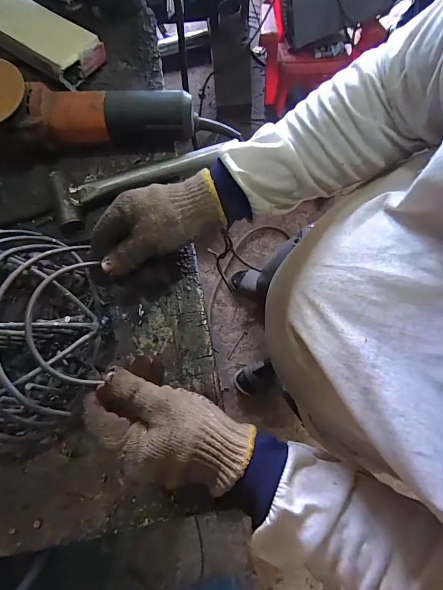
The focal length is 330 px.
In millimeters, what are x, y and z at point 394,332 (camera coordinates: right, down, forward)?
(119, 24, 236)

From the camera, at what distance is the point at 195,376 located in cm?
37.1

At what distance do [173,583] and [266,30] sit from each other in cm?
192.4

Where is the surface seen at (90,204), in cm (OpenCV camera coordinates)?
(-16.5, -11.6, 40.7)

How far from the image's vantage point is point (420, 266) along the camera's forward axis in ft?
0.749

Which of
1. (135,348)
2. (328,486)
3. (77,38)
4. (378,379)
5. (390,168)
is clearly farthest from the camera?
(77,38)

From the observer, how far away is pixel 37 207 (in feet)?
1.395

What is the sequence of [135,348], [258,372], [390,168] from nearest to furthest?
[390,168] → [135,348] → [258,372]

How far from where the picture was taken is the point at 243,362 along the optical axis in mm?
1254

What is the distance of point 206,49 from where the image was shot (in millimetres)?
1485

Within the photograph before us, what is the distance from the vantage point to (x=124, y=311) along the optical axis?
39.0cm

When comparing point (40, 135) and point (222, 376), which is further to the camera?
point (222, 376)

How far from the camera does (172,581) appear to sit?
115.7 cm

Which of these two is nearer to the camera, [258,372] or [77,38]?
[77,38]

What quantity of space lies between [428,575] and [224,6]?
1.545m

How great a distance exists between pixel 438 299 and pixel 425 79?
0.165 meters

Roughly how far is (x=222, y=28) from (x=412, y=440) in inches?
58.37

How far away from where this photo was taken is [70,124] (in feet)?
1.250

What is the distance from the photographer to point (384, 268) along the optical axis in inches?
9.67

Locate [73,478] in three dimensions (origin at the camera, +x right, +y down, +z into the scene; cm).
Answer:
(-15.1, 18.4, 35.7)

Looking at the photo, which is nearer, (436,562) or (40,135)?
(436,562)

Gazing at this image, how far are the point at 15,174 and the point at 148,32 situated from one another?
0.909 ft

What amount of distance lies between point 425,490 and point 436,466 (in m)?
0.014
